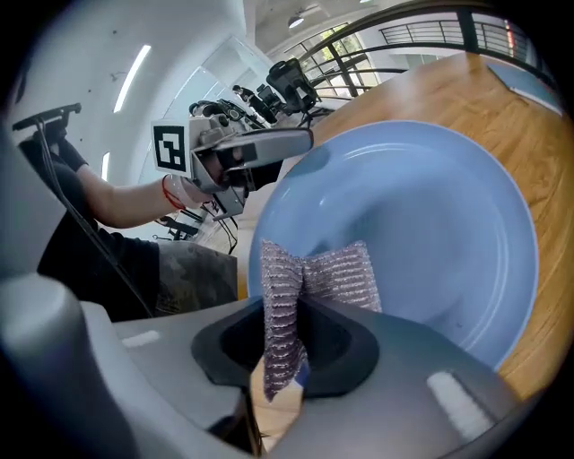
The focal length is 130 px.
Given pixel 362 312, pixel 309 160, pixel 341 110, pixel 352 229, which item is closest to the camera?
pixel 362 312

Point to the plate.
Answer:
(421, 207)

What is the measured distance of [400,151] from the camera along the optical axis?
10.6 cm

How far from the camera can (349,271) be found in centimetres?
11.2

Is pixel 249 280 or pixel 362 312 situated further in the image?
pixel 249 280

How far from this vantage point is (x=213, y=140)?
12.8 centimetres

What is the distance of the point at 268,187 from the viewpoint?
26.3 centimetres

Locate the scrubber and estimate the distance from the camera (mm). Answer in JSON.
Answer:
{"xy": [336, 277], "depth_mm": 112}

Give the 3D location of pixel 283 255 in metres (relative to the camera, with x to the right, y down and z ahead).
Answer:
(-0.003, 0.020, 0.103)

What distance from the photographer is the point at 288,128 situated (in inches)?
5.18

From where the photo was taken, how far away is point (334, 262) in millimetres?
118

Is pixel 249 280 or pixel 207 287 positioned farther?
pixel 207 287

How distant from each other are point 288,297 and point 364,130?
0.610ft

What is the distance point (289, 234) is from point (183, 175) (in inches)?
5.53

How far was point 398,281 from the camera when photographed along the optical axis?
8.1cm

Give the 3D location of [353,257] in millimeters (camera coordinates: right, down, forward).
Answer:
(61, 27, 116)

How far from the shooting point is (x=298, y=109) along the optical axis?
4.863 ft

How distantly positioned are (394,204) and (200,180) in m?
0.199
